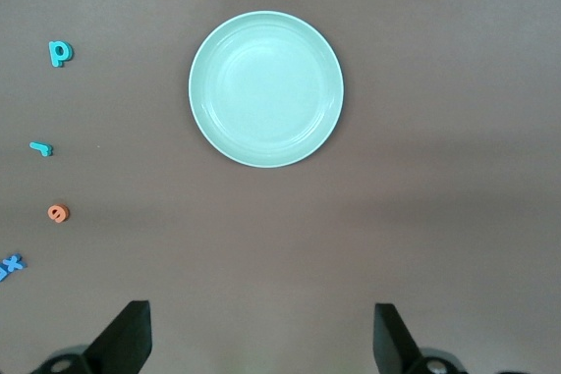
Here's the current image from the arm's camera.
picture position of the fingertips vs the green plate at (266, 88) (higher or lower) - lower
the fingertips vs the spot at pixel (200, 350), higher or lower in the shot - higher
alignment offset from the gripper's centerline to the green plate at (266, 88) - 1.9 centimeters left / 13.2 centimeters up
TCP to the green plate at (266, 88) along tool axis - 36.1 centimeters
